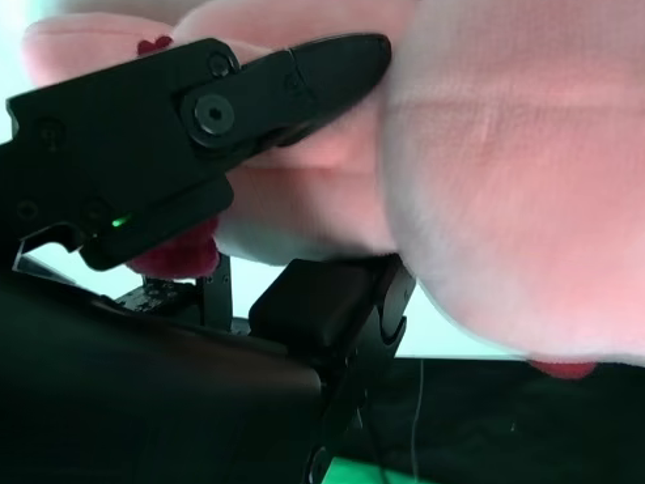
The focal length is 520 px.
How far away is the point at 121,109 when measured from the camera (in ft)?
0.256

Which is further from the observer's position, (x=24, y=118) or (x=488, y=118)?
(x=488, y=118)

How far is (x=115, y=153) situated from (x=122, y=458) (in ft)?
0.140

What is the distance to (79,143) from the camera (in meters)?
0.074

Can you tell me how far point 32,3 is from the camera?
7.47 inches

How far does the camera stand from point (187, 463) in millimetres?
66

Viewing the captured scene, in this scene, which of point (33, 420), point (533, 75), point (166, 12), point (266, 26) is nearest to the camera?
point (33, 420)

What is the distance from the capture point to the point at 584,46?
0.091 m

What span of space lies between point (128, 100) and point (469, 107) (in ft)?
0.200

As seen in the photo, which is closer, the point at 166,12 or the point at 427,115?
the point at 427,115

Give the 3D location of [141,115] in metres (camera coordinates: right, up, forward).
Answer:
(-0.028, 0.020, 0.080)

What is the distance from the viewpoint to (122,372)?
61 millimetres

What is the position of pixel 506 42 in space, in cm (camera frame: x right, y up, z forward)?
(3.5, 3.7, 9.5)

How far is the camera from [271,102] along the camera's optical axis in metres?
0.093

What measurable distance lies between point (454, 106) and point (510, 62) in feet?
0.042

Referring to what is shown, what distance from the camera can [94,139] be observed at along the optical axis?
0.247 ft

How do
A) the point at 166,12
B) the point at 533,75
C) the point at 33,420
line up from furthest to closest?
the point at 166,12
the point at 533,75
the point at 33,420

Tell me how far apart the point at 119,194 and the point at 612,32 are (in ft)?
0.290

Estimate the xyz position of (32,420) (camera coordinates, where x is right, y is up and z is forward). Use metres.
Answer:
(-0.032, -0.019, 0.057)

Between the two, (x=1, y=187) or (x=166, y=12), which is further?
(x=166, y=12)

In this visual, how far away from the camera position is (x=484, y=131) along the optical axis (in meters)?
0.098

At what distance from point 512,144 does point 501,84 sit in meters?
0.011

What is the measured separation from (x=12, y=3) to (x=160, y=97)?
0.156 meters
